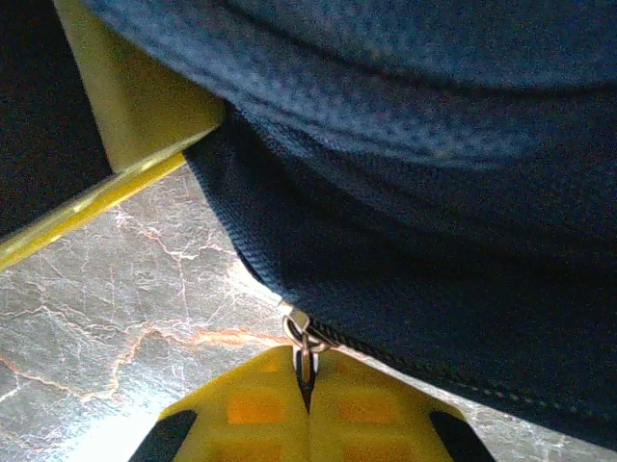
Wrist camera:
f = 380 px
Operator: What's the z-distance of the spot at pixel column 274, row 387 from the camera?
Options: 7 centimeters | 13 centimeters
Robot: 7 centimeters
Operator: What's the z-distance of the spot at pixel column 48, row 331 from the camera?
Options: 69 centimeters | 16 centimeters | 8 centimeters | 33 centimeters
Robot: 16 centimeters
Operator: What's the z-distance of the spot at pixel column 540, row 367 from the camera?
Options: 7 centimeters | 13 centimeters
Robot: 7 centimeters
